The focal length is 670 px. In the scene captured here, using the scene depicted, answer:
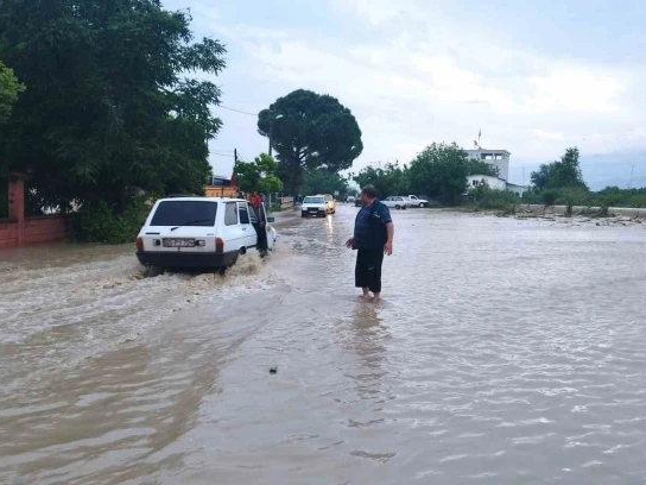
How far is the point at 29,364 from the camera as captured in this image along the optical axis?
6.26 m

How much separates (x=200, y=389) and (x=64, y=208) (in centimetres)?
1867

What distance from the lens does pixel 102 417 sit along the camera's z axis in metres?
4.90

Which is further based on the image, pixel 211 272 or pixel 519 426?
pixel 211 272

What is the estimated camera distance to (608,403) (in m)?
5.23

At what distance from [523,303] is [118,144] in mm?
13505

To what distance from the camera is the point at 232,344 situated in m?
7.26

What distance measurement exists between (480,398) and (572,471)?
1.42 meters

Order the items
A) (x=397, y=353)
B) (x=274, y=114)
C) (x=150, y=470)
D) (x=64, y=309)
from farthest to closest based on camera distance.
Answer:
(x=274, y=114)
(x=64, y=309)
(x=397, y=353)
(x=150, y=470)

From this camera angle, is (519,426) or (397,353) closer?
(519,426)

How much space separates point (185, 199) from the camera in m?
12.2

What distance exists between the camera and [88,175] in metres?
18.6

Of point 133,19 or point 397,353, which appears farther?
point 133,19

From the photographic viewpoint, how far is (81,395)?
5.40 metres

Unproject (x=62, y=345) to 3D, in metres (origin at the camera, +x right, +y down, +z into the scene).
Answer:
(-2.72, 1.07, 7.04)

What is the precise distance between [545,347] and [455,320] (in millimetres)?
1698

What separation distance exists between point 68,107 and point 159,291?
1177 cm

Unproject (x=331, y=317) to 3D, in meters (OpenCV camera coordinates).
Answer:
(0.12, 1.00, 8.82)

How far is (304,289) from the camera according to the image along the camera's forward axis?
11.4m

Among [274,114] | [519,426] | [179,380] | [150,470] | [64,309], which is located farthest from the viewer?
[274,114]

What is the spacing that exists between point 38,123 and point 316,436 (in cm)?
1768

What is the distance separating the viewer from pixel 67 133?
1933 cm

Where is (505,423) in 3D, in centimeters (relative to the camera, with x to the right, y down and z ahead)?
(132, 131, 479)
